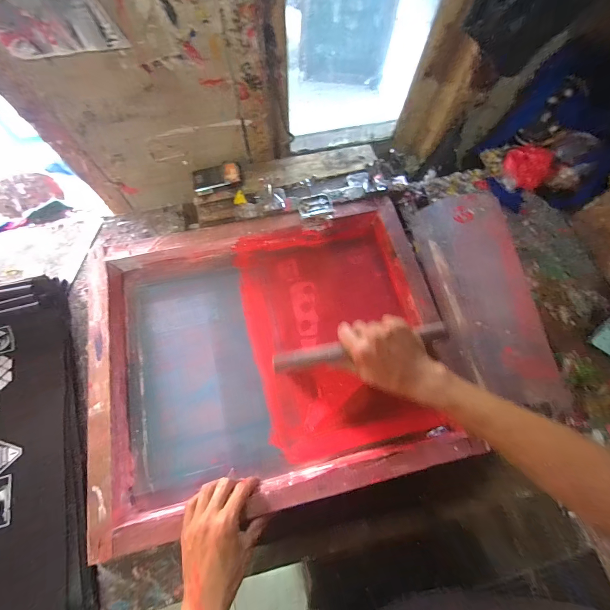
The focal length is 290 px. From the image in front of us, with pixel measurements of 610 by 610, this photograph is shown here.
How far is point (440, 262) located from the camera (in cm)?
50.2

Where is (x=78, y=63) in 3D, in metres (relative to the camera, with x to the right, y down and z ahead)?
(-0.318, -0.339, 0.401)

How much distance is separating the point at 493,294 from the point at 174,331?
570 mm

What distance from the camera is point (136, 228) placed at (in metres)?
0.563

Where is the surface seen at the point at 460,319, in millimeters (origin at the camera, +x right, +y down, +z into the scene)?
(255, 23, 468)

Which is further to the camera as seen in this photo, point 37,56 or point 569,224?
point 569,224

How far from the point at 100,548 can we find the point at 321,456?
305 mm

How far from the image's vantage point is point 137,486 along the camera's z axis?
420 millimetres

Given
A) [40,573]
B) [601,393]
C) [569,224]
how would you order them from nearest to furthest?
[40,573] < [601,393] < [569,224]

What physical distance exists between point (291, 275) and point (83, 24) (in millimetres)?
433

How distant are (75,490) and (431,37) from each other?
3.268 feet

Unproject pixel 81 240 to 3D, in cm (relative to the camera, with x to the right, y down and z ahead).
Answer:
(-43.6, -12.6, 55.7)

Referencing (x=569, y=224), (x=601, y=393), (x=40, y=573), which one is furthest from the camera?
(x=569, y=224)

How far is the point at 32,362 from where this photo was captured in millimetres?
454

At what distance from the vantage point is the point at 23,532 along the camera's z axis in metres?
0.388

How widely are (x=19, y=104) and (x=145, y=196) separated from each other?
228mm

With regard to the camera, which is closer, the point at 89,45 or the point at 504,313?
the point at 89,45

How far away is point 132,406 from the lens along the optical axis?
45.6cm

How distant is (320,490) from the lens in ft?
1.274

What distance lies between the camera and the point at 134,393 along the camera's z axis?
1.517 ft

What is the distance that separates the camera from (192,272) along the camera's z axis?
52.9 cm

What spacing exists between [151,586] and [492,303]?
67.8cm

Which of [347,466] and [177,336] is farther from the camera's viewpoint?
[177,336]
